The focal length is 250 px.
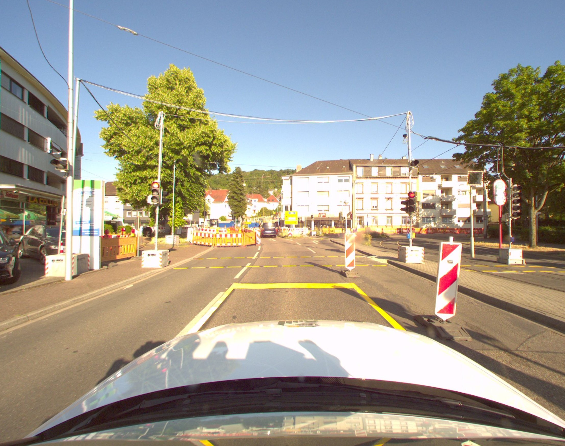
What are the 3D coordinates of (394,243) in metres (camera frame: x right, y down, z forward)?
(9.89, 1.79, 21.32)

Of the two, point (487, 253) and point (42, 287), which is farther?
point (487, 253)

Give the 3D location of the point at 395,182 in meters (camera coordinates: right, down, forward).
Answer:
(23.05, -8.15, 49.51)

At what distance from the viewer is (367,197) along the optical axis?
50116 millimetres

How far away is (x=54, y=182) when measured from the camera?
25.1 metres

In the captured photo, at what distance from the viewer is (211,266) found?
9582 millimetres

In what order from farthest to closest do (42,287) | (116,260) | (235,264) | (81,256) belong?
1. (116,260)
2. (235,264)
3. (81,256)
4. (42,287)

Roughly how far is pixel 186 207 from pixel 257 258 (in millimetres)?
11780

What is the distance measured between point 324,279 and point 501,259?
9119mm

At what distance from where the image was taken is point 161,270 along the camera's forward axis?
9.24 meters

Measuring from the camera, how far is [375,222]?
164 ft

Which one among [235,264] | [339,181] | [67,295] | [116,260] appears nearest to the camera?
[67,295]

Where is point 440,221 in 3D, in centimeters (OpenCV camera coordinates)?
(3194, -22, 4854)

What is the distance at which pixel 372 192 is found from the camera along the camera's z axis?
164ft

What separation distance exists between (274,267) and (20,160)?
2054 cm

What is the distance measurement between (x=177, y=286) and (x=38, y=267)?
6627mm

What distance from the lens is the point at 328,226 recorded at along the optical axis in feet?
184

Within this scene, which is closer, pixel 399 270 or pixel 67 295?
pixel 67 295

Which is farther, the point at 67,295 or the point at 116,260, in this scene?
the point at 116,260

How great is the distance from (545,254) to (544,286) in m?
10.1

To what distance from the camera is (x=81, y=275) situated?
24.9ft

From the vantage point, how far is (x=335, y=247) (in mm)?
17359

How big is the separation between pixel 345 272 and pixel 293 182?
4702 cm
